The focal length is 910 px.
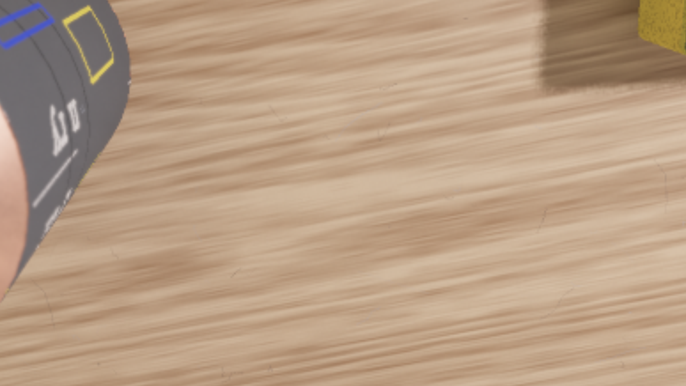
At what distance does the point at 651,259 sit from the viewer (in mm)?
281

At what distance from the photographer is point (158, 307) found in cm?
27.4

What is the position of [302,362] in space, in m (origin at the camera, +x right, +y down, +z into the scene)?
(-0.013, 0.053, 0.283)

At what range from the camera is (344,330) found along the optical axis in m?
0.28

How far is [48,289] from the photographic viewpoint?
26.9 cm

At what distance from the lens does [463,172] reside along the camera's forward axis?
0.27 metres

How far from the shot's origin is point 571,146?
0.27 m

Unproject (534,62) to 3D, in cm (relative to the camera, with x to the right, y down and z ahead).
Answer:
(5.3, -3.6, 26.0)

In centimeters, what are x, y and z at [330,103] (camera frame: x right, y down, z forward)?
(-0.4, -2.5, 25.9)

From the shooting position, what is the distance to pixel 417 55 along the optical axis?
0.26m

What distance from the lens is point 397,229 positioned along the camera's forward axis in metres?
0.27

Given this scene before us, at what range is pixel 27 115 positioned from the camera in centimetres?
14.6
